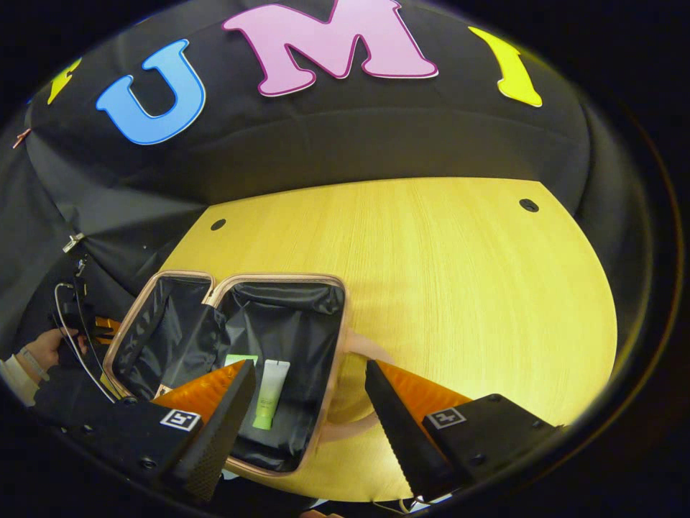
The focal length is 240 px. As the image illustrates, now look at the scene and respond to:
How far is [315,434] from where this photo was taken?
15.3cm

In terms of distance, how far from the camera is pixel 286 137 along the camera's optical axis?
0.468 m

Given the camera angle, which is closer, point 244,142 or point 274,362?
point 274,362

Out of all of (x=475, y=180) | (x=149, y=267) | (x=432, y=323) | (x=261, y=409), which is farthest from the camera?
(x=149, y=267)

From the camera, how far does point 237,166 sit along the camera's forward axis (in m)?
0.540

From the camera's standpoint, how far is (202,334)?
0.263 meters

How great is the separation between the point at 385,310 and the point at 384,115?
1.483 feet

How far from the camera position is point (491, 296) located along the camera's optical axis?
316mm

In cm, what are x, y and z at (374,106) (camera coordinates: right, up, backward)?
(8.1, 37.1, -39.1)

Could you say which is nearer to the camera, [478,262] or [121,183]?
[478,262]

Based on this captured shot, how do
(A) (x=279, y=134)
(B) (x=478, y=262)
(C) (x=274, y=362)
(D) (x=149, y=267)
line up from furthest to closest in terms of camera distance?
1. (D) (x=149, y=267)
2. (A) (x=279, y=134)
3. (B) (x=478, y=262)
4. (C) (x=274, y=362)

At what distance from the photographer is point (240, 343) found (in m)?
0.296

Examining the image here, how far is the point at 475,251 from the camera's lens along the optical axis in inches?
15.16

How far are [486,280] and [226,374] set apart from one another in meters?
0.393

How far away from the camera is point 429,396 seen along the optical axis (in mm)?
91

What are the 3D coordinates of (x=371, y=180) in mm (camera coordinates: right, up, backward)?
(80, 246, -610)

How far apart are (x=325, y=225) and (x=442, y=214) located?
267mm

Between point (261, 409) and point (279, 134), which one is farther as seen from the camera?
point (279, 134)

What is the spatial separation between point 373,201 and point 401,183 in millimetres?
120

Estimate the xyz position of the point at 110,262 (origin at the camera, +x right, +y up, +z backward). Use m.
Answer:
(-0.847, -0.008, -0.507)

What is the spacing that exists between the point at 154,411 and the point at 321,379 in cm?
22.2

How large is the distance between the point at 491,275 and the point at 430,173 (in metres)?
0.372

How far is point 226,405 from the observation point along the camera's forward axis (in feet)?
0.245
